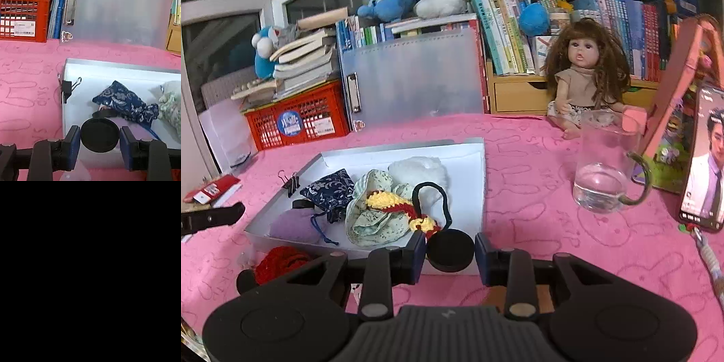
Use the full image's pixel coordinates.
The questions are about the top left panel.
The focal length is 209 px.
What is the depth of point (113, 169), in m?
0.229
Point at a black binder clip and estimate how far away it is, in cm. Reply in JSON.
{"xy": [68, 87], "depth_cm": 30.7}
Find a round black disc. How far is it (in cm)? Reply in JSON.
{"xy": [100, 134], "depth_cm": 15.4}
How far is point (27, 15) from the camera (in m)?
0.521
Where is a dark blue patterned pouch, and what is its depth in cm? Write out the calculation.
Location: (124, 102)
Edges: (102, 90), (155, 119)
Apparent span = √((155 − 102)² + (119 − 90)²) = 60 px
Real span ≈ 8.8 cm
Depth = focal length × real span ÷ apparent span = 209 × 8.8 ÷ 60 = 30.7 cm
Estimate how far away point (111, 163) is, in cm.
22.2
